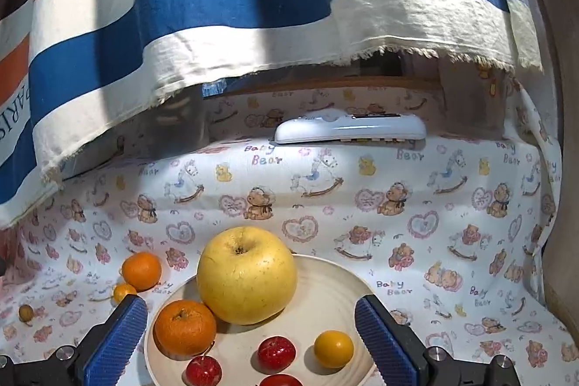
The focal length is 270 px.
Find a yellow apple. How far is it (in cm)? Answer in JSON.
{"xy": [247, 274], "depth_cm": 19.6}
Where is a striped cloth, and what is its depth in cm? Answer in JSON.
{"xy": [131, 16], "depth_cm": 17.4}
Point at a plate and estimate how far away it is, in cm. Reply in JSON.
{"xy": [327, 293], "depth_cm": 24.6}
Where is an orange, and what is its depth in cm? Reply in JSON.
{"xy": [184, 327], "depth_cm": 19.0}
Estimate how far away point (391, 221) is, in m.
0.243
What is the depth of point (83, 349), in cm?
6.6
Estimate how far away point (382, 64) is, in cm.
41.7
